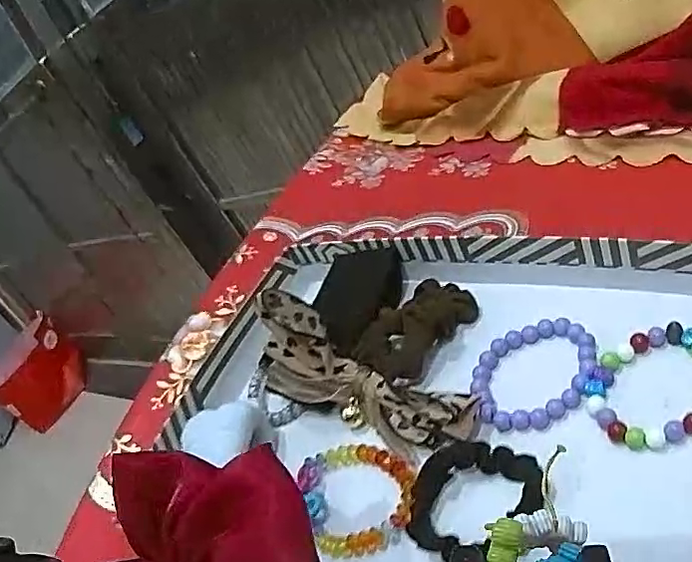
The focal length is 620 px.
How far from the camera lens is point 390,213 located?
49.3cm

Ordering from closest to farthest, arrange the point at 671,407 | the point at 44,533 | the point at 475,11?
the point at 671,407
the point at 475,11
the point at 44,533

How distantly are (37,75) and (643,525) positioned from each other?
1294 mm

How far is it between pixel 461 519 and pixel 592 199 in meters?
0.238

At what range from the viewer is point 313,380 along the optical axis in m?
0.336

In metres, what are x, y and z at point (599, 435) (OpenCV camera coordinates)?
(0.114, 0.069, 0.255)

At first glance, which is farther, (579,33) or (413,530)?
(579,33)

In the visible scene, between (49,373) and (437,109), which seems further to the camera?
(49,373)

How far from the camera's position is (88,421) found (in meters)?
2.197

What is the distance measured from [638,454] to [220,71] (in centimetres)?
98.4

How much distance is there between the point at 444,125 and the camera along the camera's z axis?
1.784ft

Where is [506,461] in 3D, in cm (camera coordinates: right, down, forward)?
(7.1, 8.1, 26.1)

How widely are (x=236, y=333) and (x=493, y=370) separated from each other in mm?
181

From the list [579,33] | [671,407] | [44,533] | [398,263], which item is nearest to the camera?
[671,407]

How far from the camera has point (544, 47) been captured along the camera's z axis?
500mm

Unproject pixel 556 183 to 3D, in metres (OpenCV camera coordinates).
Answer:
(0.146, -0.073, 0.420)

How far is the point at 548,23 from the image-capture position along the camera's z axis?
1.637 ft

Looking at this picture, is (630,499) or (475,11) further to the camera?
(475,11)

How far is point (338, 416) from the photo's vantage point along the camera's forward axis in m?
0.346

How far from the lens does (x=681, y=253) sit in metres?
0.274

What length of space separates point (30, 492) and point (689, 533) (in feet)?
8.125

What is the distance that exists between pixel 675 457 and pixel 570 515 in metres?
0.053

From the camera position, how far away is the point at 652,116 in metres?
0.417
